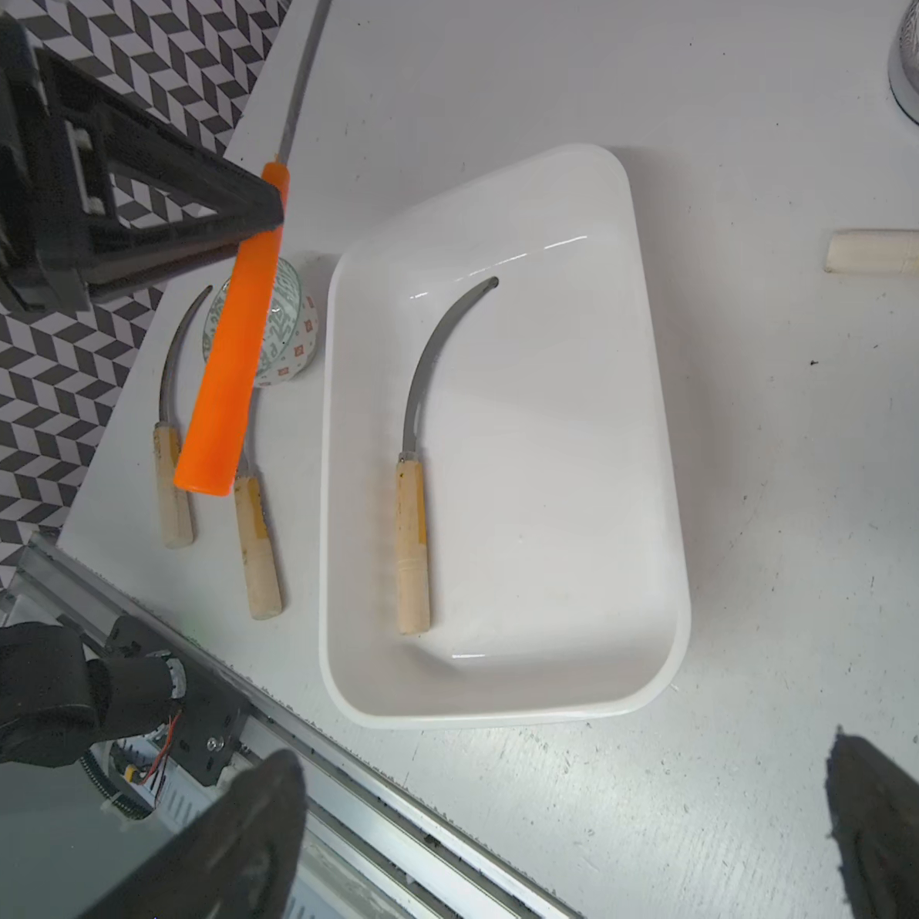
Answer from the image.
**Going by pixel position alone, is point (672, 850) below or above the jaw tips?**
Below.

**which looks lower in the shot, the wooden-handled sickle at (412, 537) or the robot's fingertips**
The robot's fingertips.

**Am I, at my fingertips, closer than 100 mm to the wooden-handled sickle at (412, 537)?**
No.

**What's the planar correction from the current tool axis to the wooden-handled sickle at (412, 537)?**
Left: 88 mm, down: 128 mm.

